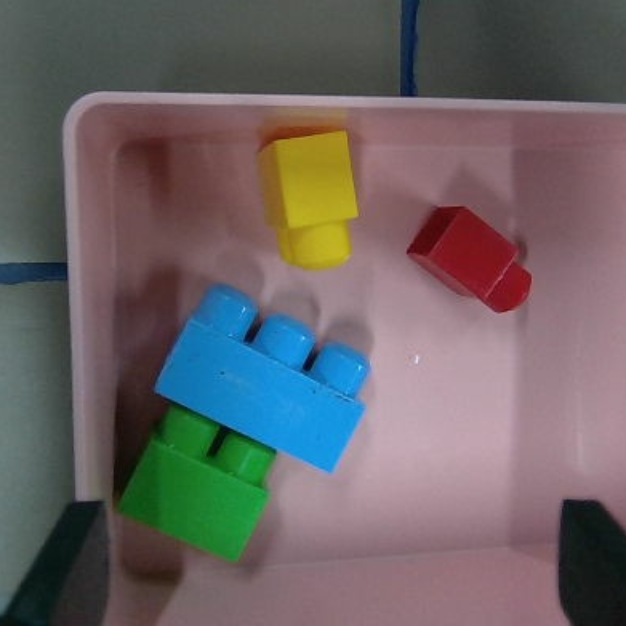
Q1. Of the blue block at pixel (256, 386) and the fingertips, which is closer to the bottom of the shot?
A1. The fingertips are closer to the bottom edge than the blue block at pixel (256, 386).

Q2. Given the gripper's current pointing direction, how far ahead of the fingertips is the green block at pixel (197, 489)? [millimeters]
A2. About 177 mm, forward only.

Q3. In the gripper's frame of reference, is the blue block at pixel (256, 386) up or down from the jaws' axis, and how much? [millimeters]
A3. The up/down offset of the blue block at pixel (256, 386) from the tool axis, in gripper coordinates, is 29 mm down.

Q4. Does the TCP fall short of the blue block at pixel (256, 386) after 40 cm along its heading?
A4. no

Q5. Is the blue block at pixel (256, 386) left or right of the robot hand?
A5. My answer: left.

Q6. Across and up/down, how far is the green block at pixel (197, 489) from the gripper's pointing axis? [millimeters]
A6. You'd move 53 mm to the left and 77 mm down.

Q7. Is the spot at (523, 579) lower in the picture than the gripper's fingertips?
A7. Yes.

